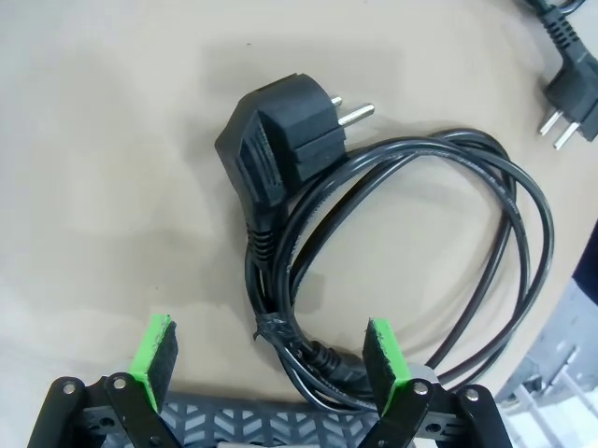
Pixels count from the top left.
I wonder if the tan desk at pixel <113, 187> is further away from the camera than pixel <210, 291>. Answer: no
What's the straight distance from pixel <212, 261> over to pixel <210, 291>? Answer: 0.016 meters
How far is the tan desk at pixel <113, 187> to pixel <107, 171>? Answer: 0.007 meters
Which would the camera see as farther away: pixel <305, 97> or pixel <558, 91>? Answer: pixel <558, 91>
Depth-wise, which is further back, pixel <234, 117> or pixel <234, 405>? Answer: pixel <234, 405>
